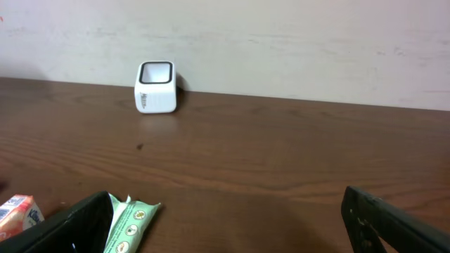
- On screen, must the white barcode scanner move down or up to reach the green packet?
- Down.
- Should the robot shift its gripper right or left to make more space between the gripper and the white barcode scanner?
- Right.
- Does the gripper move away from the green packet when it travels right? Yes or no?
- Yes.
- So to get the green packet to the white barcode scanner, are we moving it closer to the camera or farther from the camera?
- Farther.
